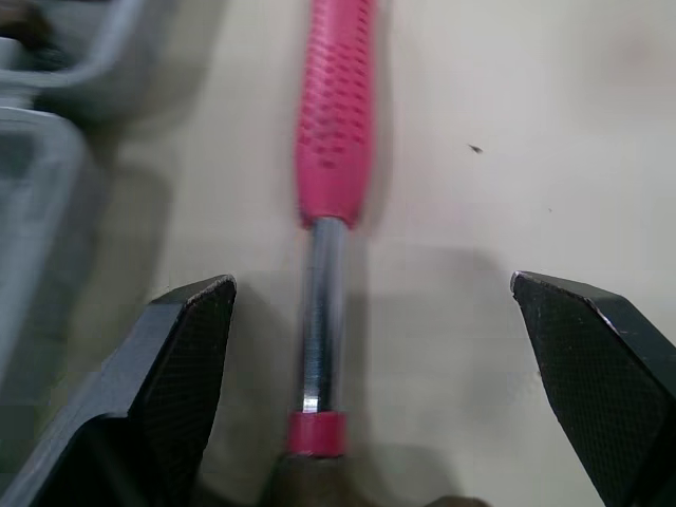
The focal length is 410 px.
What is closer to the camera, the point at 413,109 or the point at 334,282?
the point at 334,282

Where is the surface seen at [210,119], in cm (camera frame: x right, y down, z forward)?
(-3.7, -3.8, 11.5)

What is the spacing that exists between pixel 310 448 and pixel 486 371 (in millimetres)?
42

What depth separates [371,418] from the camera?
8.9 centimetres

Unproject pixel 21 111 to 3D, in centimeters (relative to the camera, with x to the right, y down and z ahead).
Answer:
(-7.5, -3.4, 9.5)

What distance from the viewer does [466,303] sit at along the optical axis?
0.099m

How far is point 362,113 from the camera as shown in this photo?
11.0cm

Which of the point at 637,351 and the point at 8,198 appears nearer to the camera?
the point at 637,351

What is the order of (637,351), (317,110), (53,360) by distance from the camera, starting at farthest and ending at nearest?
(317,110), (53,360), (637,351)

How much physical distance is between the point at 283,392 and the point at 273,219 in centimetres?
4.2

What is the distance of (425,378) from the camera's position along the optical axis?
0.093 metres

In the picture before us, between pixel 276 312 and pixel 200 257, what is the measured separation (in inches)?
0.90

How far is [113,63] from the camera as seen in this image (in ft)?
0.347

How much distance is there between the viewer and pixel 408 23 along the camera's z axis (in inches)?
5.22

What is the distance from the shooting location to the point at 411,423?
0.089m

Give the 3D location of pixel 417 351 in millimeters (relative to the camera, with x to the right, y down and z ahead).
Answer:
(18, 22, 95)

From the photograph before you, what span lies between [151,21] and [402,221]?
96 mm

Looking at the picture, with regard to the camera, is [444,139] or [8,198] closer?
[8,198]

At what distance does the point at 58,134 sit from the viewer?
0.095 m

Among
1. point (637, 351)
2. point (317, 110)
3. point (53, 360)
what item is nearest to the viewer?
point (637, 351)

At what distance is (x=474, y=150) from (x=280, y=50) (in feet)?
0.219

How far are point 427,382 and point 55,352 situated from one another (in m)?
0.081

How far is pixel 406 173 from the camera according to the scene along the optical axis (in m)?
0.111
